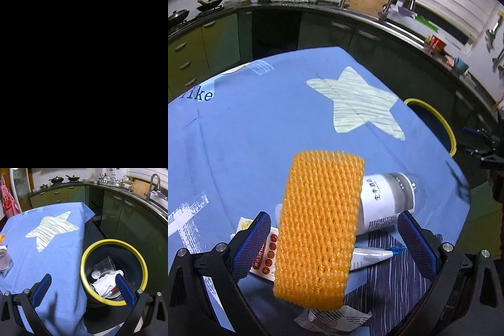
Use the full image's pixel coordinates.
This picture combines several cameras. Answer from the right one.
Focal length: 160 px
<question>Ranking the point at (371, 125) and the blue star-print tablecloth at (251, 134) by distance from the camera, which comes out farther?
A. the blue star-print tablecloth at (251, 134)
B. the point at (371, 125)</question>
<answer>B.</answer>
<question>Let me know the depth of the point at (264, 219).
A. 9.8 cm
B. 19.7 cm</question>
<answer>A.</answer>
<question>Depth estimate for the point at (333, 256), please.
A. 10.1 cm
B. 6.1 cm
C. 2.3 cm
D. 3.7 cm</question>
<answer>A.</answer>
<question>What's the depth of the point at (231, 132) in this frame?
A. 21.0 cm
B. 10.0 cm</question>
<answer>A.</answer>
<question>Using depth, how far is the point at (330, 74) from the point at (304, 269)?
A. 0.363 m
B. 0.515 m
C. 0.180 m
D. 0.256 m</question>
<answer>A.</answer>
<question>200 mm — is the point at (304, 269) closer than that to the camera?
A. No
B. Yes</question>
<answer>B.</answer>
